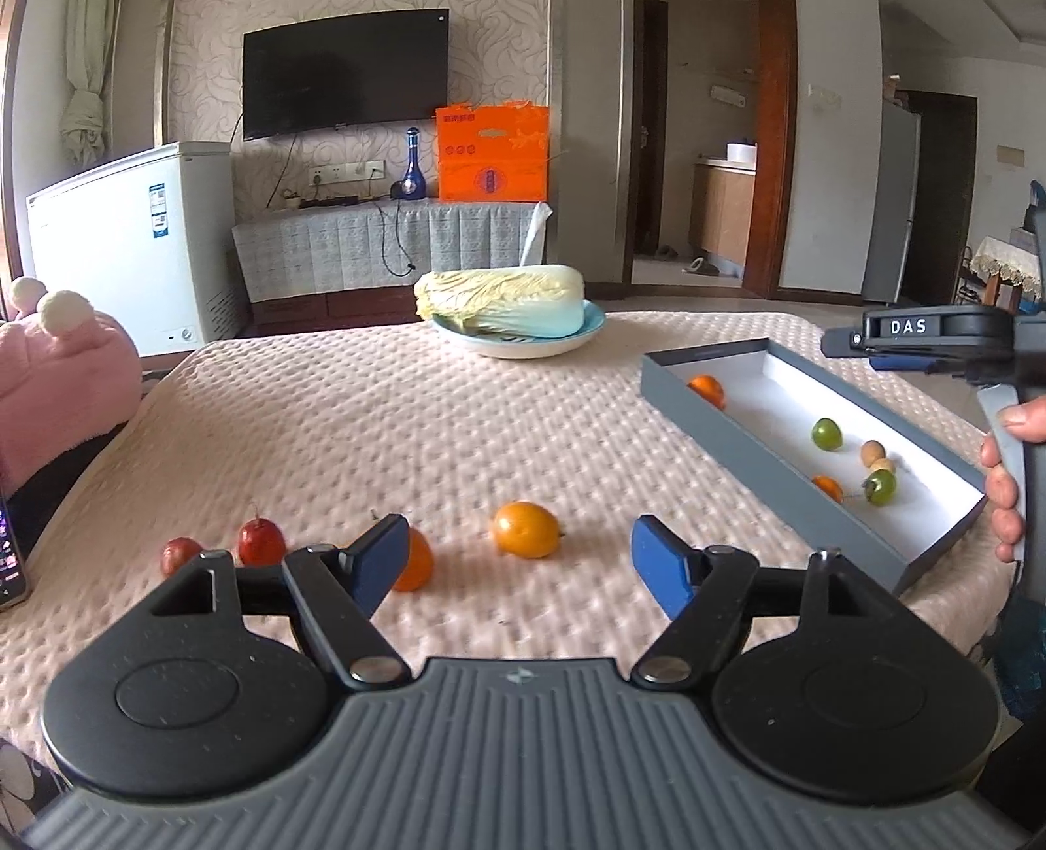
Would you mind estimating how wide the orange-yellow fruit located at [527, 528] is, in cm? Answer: 4.0 cm
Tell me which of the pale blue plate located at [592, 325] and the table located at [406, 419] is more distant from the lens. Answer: the pale blue plate
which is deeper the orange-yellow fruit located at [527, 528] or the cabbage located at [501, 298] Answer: the cabbage
